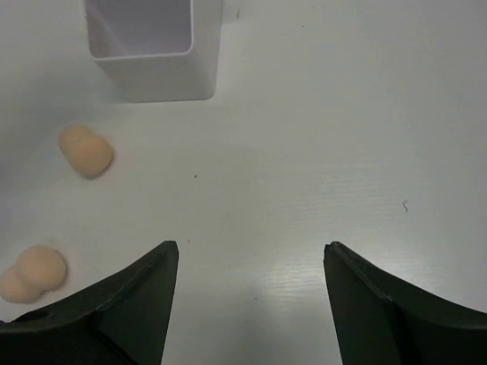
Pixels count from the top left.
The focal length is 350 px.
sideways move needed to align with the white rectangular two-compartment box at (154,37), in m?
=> Left 0.092 m.
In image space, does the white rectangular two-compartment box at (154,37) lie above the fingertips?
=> Yes.
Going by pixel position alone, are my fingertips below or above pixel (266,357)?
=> Above.
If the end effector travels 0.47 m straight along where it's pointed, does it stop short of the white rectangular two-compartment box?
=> No.
